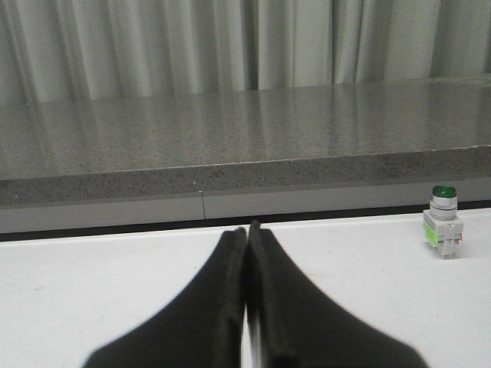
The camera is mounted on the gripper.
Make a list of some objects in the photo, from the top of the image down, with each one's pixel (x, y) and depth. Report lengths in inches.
gray curtain: [51, 50]; 42.7 in
white bottle with green cap: [443, 228]; 16.6 in

